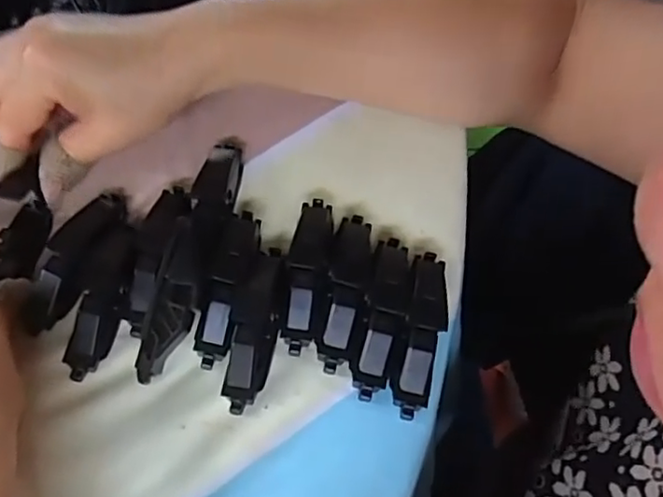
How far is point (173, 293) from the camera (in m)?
0.287
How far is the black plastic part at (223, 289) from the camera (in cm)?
30.5
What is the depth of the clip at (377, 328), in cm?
29.8
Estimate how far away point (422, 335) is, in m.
0.285
